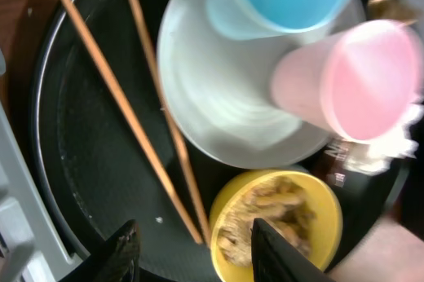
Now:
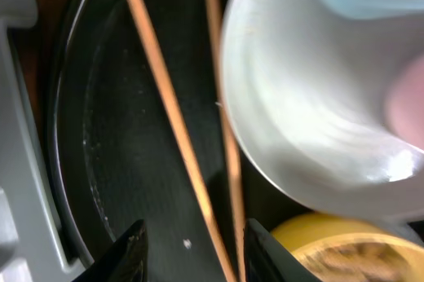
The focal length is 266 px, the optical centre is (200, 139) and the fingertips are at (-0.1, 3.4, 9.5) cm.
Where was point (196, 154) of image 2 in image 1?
[153, 148]
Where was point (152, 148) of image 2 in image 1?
[119, 151]
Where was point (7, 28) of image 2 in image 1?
out of view
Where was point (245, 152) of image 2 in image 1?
[188, 138]
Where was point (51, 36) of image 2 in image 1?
[28, 79]
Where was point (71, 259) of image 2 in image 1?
[70, 254]
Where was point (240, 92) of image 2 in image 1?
[176, 98]
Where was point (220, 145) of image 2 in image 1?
[169, 138]
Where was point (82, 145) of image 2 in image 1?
[61, 160]
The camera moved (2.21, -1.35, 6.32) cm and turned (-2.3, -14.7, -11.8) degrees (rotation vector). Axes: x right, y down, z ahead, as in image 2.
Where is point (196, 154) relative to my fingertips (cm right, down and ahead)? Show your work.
Same point in image 1: (153, 148)
Lens distortion: small
Without the rotation = (153, 148) rotated by (2.3, 14.7, 11.8) degrees = (222, 135)
Parallax in x = 222 − 196 = 26 px
Pixels from centre = 222 − 200 = 22 px
Depth = (focal length × move right − pixels from centre × move ahead) ÷ parallax = (266 × 2.21 − 22 × 6.32) ÷ 26 = (587.86 − 139.04) ÷ 26 = 448.82 ÷ 26 = 17.3 cm
Right of the camera = (x − centre x) × depth ÷ focal length = (196 − 200) × 17.3 ÷ 266 = -0.3 cm
Down from the camera = (y − centre y) × depth ÷ focal length = (154 − 139) × 17.3 ÷ 266 = 1.0 cm
Offset = (right, down, depth) − fingertips = (-0.3, 1.0, 17.3) − (-0.1, 3.4, 9.5) = (-0.2, -2.4, 7.8) cm
Between the fingers? no
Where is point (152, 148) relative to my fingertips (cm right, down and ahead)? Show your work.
Same point in image 1: (119, 151)
Lens distortion: small
Without the rotation = (119, 151) rotated by (2.3, 14.7, 11.8) degrees = (190, 131)
Parallax in x = 190 − 152 = 38 px
Pixels from centre = 190 − 200 = -10 px
Depth = (focal length × move right − pixels from centre × move ahead) ÷ parallax = (266 × 2.21 − (-10) × 6.32) ÷ 38 = (587.86 − (-63.2)) ÷ 38 = 651.06 ÷ 38 = 17.1 cm
Right of the camera = (x − centre x) × depth ÷ focal length = (152 − 200) × 17.1 ÷ 266 = -3.1 cm
Down from the camera = (y − centre y) × depth ÷ focal length = (148 − 139) × 17.1 ÷ 266 = 0.6 cm
Offset = (right, down, depth) − fingertips = (-3.1, 0.6, 17.1) − (-0.1, 3.4, 9.5) = (-3.0, -2.8, 7.6) cm
Between the fingers? no
